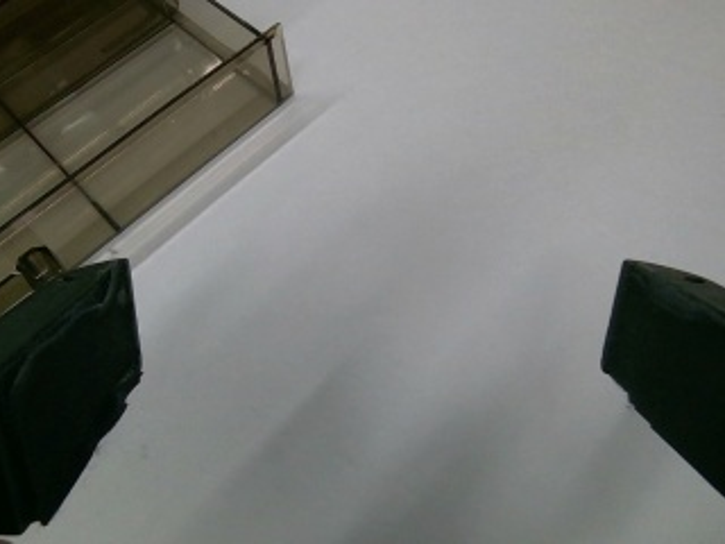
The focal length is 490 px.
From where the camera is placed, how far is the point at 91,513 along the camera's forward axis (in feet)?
0.404

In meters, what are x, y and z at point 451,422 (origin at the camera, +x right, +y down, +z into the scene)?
(0.023, 0.039, 0.130)

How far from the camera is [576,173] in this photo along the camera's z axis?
0.158m

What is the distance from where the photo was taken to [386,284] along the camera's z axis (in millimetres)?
148

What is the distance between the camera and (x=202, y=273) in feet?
0.497

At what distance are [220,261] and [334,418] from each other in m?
0.060

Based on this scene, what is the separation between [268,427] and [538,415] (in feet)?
0.233

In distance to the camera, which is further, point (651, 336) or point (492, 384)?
point (492, 384)

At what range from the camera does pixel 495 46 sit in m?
0.184

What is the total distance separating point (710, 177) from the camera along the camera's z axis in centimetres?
15.5

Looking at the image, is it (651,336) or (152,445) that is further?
(152,445)

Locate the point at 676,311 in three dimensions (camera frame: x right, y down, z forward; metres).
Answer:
(0.047, 0.006, 0.076)

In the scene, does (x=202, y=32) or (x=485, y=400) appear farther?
(x=202, y=32)

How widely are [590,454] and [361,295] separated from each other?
0.072 m

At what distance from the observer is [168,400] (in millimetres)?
135

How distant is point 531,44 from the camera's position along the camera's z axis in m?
0.182

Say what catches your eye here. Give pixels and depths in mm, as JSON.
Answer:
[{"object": "box", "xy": [26, 137], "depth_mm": 178}]

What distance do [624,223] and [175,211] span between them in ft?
0.461
